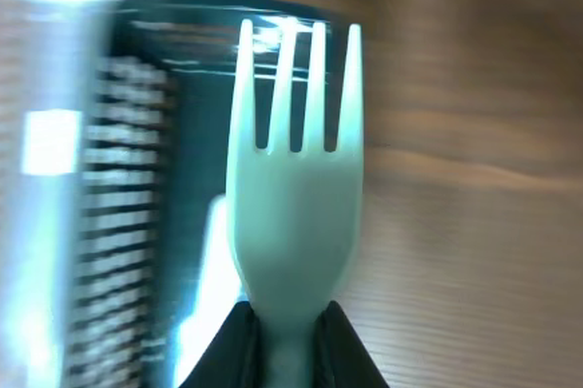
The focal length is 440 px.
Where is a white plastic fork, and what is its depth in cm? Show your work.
Position in the image: (294, 190)
Edges: (228, 216), (359, 221)
Span in pixels = √((359 - 228)² + (221 - 216)²) = 131 px
Actual span ≈ 2.6 cm
Depth = focal length · actual span / span in pixels = 440 · 2.6 / 131 = 8.7 cm
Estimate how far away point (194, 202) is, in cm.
28.7
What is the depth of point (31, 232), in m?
0.317
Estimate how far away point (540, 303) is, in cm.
25.8
